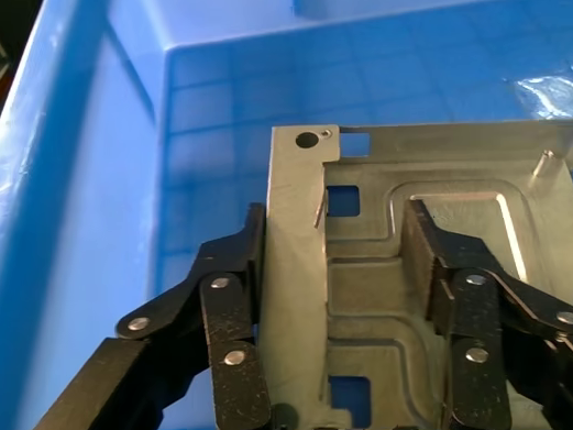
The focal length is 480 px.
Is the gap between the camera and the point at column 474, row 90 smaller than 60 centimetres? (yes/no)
yes
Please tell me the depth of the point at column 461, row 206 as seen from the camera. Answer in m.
The point at column 461, row 206 lies at roughly 0.197 metres from the camera.
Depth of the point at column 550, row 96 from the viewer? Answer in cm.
The point at column 550, row 96 lies at roughly 25.6 centimetres from the camera.
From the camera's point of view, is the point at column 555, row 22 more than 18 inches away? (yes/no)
no
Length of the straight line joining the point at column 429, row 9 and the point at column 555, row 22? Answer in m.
A string stretched from the point at column 429, row 9 to the point at column 555, row 22 would measure 0.080 metres.
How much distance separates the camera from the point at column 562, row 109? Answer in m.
The depth of the point at column 562, row 109 is 0.249 metres.
